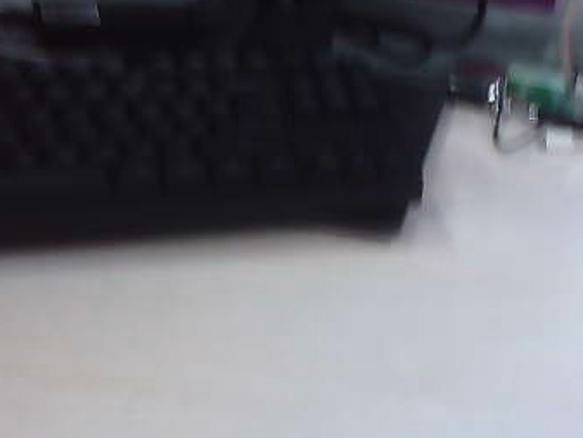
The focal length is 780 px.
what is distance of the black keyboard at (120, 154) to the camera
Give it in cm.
Approximately 42.8 cm.
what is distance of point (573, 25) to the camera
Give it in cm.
Approximately 57.5 cm.
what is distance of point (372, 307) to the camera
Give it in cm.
Approximately 39.5 cm.
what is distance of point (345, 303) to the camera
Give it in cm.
Approximately 39.7 cm.
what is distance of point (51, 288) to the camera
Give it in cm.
Approximately 40.2 cm.
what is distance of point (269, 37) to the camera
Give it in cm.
Approximately 54.4 cm.
